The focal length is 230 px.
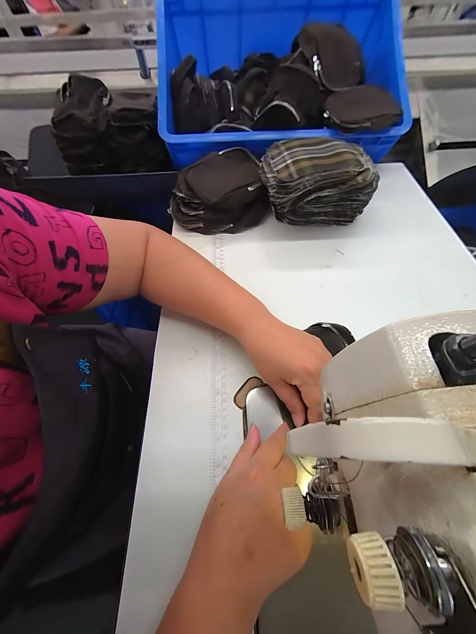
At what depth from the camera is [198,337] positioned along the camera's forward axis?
33.3 cm

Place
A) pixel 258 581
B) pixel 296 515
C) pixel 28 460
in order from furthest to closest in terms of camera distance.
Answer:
pixel 28 460 > pixel 258 581 > pixel 296 515

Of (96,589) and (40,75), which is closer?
(96,589)

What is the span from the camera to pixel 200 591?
0.549 feet

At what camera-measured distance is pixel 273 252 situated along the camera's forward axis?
1.353 feet

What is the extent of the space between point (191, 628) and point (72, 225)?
1.159ft

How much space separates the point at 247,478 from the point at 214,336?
0.584 ft

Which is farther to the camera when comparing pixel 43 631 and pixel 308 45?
pixel 43 631

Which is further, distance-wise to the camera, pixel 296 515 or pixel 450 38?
pixel 450 38

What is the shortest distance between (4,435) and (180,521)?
18.2cm

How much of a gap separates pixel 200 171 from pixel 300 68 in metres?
0.306

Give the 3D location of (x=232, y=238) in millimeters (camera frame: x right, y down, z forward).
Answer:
(-10, -150, 437)

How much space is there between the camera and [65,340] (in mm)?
243

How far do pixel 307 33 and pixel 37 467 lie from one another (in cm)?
84.2

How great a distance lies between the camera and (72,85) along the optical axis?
1.634ft

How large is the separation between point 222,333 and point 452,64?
1.179 m

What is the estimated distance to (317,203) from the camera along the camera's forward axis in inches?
15.73

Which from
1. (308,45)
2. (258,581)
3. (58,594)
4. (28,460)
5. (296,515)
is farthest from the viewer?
(308,45)

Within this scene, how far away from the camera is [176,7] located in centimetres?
55.6

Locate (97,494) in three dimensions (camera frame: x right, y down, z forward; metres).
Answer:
(-0.213, 0.268, 0.346)

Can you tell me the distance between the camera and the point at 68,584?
318mm

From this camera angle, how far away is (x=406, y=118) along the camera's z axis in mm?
465

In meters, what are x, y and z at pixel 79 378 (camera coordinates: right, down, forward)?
(-0.173, 0.067, 0.250)
